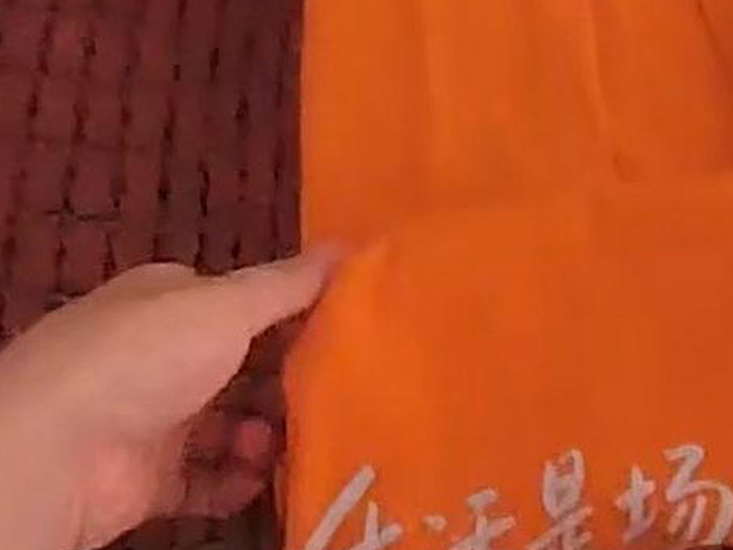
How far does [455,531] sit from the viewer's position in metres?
0.358

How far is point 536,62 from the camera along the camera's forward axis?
1.454 feet

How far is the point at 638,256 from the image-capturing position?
1.230ft

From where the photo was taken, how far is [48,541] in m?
0.310

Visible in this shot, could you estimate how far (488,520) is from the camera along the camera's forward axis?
0.358 metres

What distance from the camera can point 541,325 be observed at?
36.7 cm

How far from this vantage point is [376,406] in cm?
36.3

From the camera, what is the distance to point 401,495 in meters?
0.361

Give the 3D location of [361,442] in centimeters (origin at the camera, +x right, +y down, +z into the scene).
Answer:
(0.0, 5.0, 36.2)

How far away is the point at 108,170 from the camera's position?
1.608 ft
